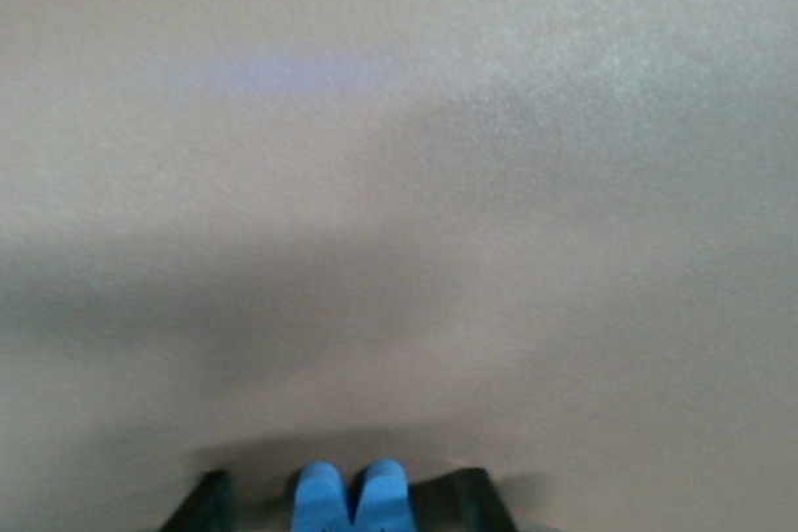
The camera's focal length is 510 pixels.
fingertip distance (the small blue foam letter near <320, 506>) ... 0.9 in
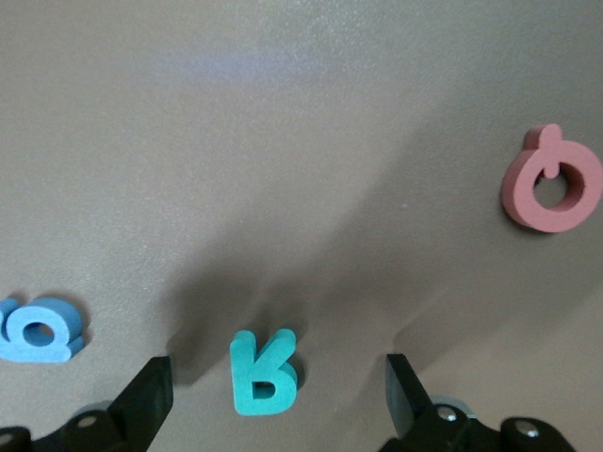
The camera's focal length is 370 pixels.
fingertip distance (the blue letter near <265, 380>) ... 0.8 in
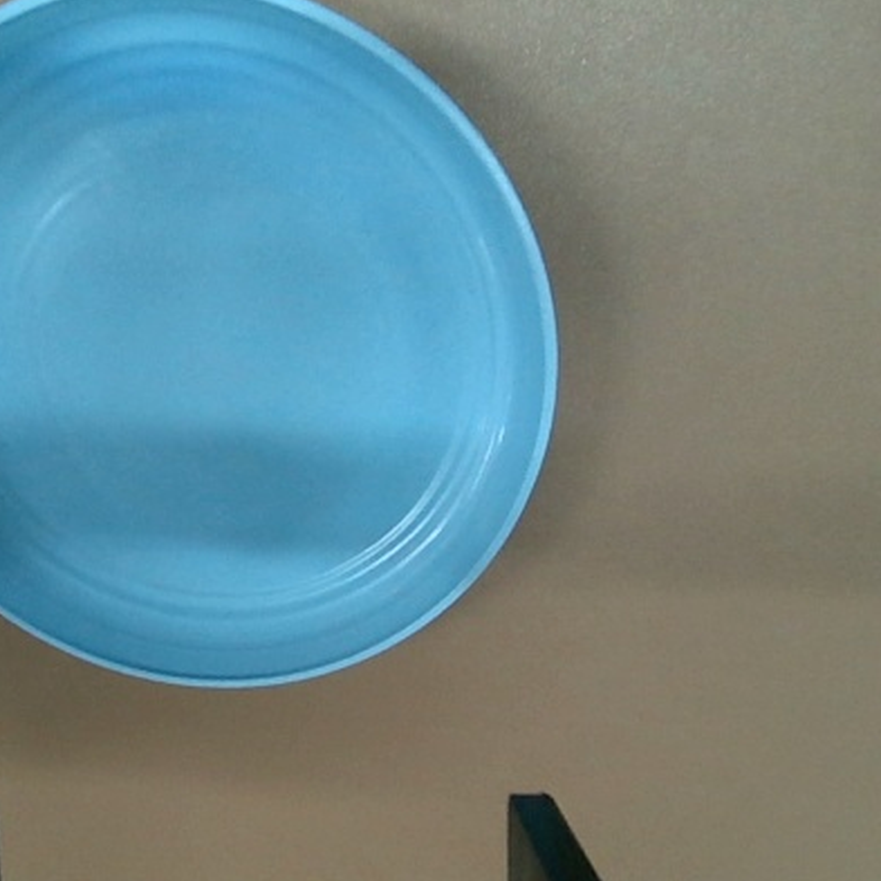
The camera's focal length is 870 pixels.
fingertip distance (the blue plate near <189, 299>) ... 5.5 in
